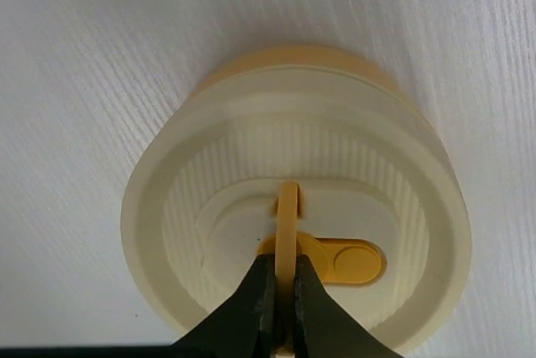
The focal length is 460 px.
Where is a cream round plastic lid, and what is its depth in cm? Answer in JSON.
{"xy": [309, 115], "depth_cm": 12.8}
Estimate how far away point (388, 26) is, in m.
0.174
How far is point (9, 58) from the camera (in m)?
0.188
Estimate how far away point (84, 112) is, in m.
0.199
